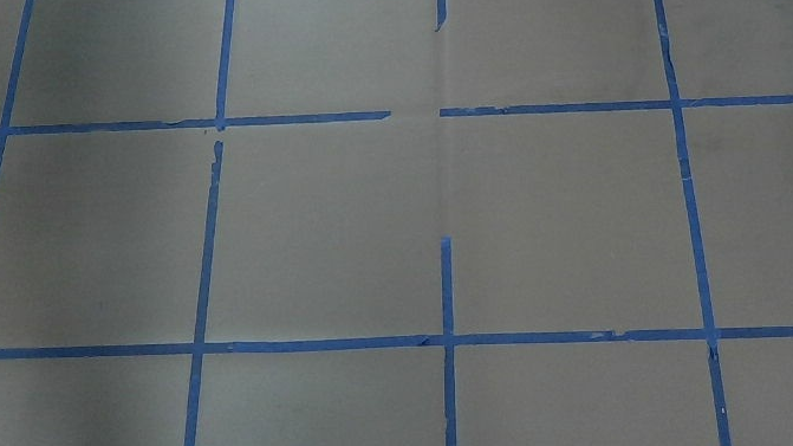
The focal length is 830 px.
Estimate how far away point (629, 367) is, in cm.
76.7
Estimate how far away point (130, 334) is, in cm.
80.4
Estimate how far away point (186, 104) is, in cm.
90.6
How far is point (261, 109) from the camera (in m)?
0.90
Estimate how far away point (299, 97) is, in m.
0.90
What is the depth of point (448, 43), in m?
0.92
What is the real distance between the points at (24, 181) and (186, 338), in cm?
25.4
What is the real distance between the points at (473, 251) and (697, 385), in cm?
24.0
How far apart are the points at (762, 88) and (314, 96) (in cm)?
47.9
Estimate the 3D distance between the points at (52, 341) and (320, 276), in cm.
26.7
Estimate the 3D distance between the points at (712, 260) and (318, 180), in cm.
40.2
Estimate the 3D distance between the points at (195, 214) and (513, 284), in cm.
33.4
